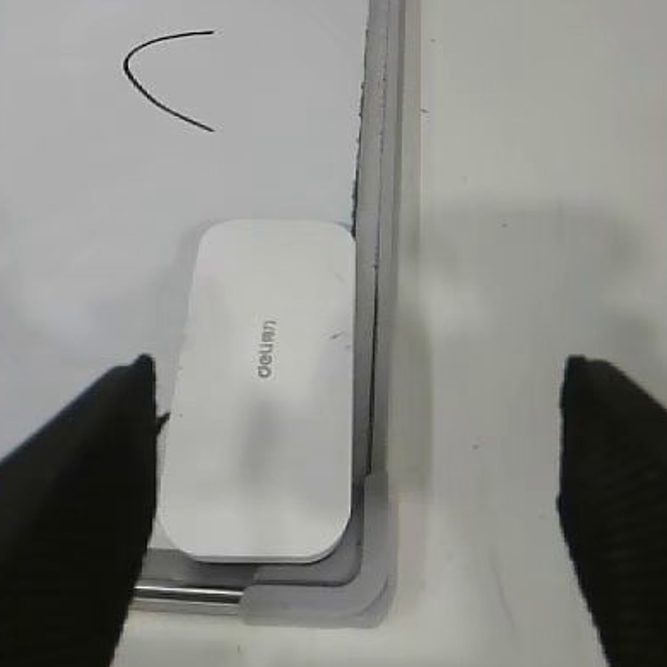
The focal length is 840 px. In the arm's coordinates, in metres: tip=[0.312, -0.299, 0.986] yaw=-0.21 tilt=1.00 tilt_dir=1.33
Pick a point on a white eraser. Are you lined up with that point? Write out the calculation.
White eraser: pixel (264, 383)
Spot straight below the gripper: (321, 611)
Gap right in the picture ≈ -0.020 m
Gap up in the picture ≈ 0.063 m
Picture right, in the arm's axes = (cos(yaw), sin(yaw)) = (cos(-0.21), sin(-0.21)) = (0.978, -0.208)
Picture up, in the arm's axes = (-sin(yaw), cos(yaw)) = (0.208, 0.978)
Move = gap right * picture right + gap up * picture up = -0.020 * (0.978, -0.208) + 0.063 * (0.208, 0.978) = (-0.006, 0.066) m
Target = tip + move = (0.312, -0.299) + (-0.006, 0.066) = (0.306, -0.233) m
Distance to move = sqrt((-0.006)^2 + 0.066^2) = 0.066 m
Lined up (within 0.02 m)? 0.066 >= 0.02, so no
